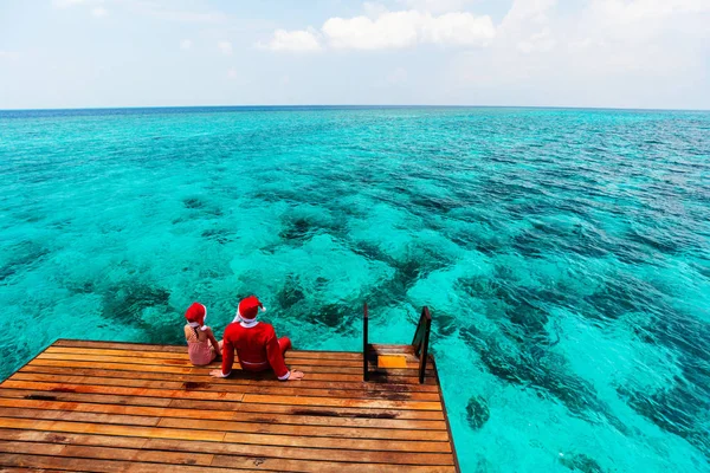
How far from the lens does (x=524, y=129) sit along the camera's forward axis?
77.5 m

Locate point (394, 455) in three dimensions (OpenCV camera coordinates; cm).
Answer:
(67, 370, 516)

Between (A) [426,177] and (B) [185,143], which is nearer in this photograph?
(A) [426,177]

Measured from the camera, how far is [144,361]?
7125mm

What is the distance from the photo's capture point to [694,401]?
9195 millimetres

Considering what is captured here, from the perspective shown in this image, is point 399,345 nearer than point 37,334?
Yes

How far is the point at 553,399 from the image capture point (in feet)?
30.7

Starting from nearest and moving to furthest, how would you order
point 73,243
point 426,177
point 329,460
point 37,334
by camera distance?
point 329,460 < point 37,334 < point 73,243 < point 426,177

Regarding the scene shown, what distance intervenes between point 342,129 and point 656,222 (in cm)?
6565

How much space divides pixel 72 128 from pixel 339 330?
9921 cm

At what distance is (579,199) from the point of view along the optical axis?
965 inches

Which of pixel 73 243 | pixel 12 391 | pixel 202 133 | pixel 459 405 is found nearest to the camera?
pixel 12 391

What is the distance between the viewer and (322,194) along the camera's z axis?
25672 mm

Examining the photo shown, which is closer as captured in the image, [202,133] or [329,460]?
[329,460]

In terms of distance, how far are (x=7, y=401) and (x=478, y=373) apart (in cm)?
1183

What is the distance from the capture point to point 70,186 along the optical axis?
27375 mm

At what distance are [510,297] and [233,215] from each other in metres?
17.8

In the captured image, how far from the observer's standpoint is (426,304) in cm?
1291

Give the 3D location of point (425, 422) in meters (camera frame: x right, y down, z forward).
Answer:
(1.32, 3.48, 5.72)

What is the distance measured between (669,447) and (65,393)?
1458 centimetres

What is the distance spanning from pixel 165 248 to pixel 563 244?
73.7 feet

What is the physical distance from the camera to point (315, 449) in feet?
17.2

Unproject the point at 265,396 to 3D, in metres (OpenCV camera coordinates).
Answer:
(-1.81, 3.25, 6.20)
